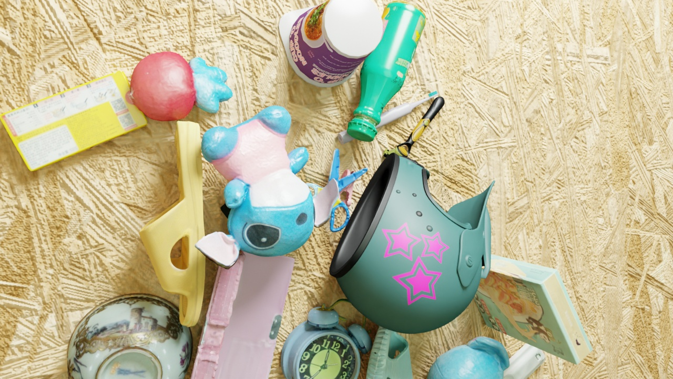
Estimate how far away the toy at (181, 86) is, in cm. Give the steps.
Opposite edges: (129, 92), (232, 92)
Physical span ≈ 13.5 cm
Apparent span = 232 − 129 = 103 px
Focal length ≈ 480 px
Depth = focal length × physical span / apparent span = 480 × 13.5 / 103 = 62.9 cm
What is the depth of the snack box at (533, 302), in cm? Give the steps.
Opposite edges: (475, 298), (592, 349)
Physical span ≈ 20.1 cm
Apparent span = √((592 − 475)² + (349 − 298)²) = 128 px
Depth = focal length × physical span / apparent span = 480 × 20.1 / 128 = 75.4 cm
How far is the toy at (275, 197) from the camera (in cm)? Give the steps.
Opposite edges: (267, 107), (266, 256)
Physical span ≈ 19.2 cm
Apparent span = √((267 − 266)² + (256 − 107)²) = 149 px
Depth = focal length × physical span / apparent span = 480 × 19.2 / 149 = 61.9 cm
